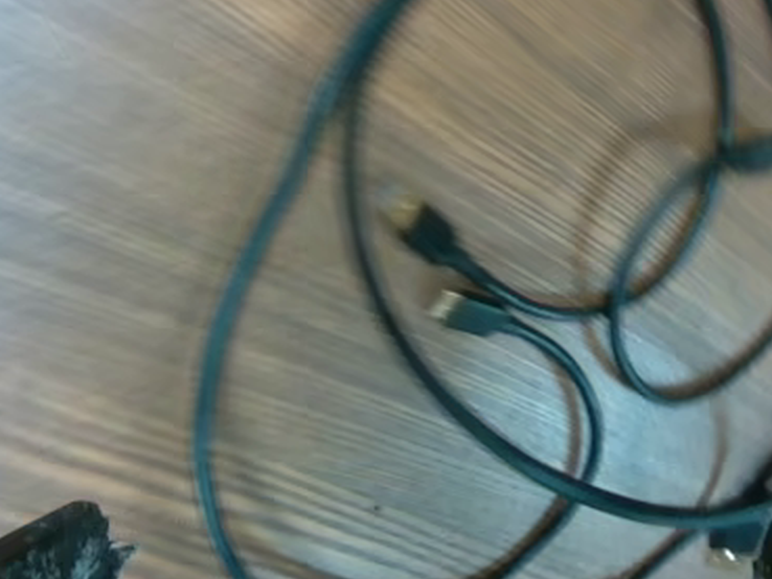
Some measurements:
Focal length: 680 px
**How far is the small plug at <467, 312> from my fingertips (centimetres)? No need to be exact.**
15

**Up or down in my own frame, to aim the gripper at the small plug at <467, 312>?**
down

